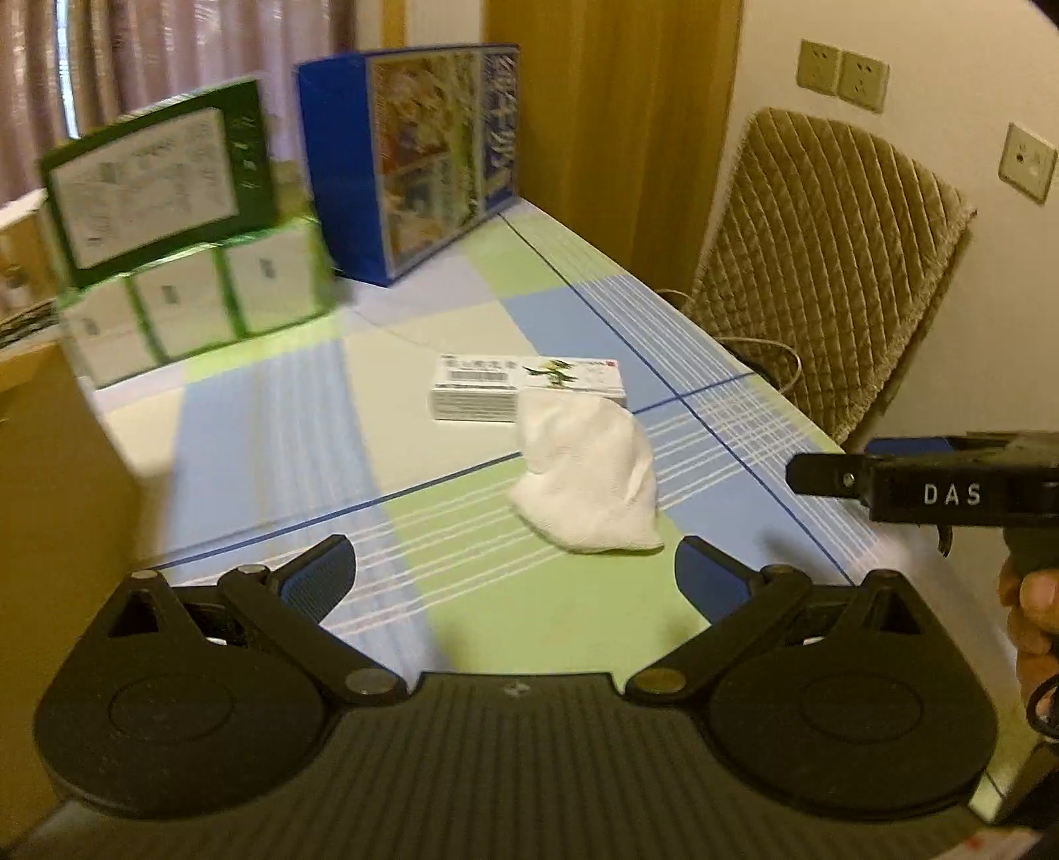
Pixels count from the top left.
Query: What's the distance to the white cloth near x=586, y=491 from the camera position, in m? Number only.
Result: 0.257
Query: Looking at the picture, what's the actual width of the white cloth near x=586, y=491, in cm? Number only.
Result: 7.1
